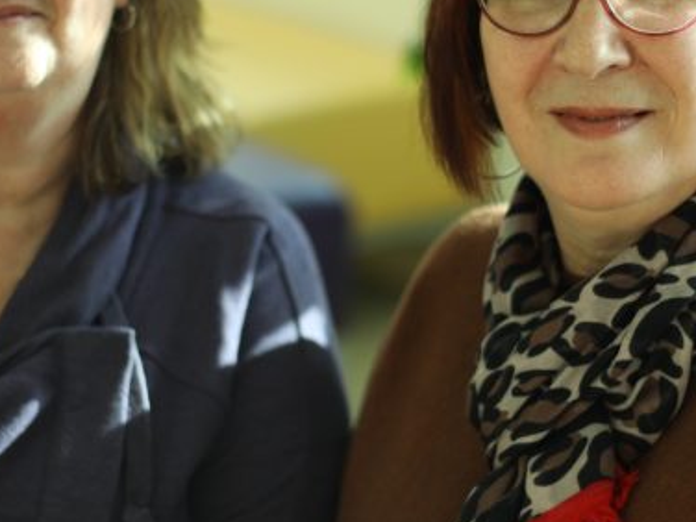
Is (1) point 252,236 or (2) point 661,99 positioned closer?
(2) point 661,99

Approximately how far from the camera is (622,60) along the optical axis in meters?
1.46

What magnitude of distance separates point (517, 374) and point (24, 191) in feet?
1.57

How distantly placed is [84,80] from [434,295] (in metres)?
0.33

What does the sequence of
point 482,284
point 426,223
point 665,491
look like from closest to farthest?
1. point 665,491
2. point 482,284
3. point 426,223

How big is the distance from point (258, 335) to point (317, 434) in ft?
0.29

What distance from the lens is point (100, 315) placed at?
174cm

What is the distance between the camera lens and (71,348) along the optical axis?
1.70 m

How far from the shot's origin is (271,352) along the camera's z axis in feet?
5.70

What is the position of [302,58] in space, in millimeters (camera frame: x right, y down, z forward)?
(-98, -438, 4811)

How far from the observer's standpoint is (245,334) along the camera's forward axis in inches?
68.8

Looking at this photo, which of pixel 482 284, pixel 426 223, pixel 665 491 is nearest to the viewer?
pixel 665 491

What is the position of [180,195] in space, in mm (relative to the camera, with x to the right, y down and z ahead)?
(-136, -54, 1816)

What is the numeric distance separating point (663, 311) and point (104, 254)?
493mm

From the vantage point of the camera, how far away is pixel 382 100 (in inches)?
178

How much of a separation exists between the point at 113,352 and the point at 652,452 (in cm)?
44

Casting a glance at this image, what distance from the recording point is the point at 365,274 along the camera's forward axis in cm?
480

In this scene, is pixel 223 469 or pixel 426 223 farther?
pixel 426 223

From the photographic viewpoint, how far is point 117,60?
1866 millimetres

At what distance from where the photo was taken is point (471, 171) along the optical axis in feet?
5.54

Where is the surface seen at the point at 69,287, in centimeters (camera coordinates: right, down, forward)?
(-22, 2, 174)

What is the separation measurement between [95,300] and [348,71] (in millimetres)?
2998

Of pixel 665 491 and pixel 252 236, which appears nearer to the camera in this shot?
pixel 665 491
